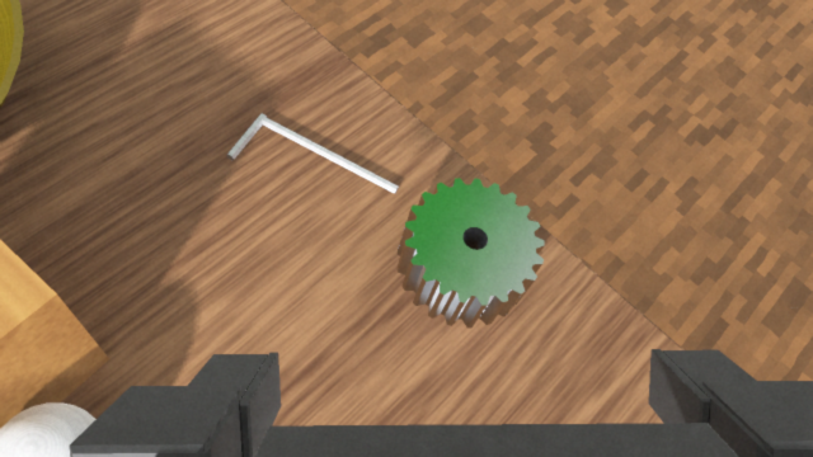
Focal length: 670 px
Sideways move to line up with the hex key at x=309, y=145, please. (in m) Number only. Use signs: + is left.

0.055

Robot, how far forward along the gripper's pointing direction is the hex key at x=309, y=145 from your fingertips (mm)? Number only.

120

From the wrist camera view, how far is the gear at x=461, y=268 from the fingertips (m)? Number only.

0.075

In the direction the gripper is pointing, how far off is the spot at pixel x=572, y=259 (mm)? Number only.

109

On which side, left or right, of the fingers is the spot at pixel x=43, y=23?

left

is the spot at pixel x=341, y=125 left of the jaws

Yes

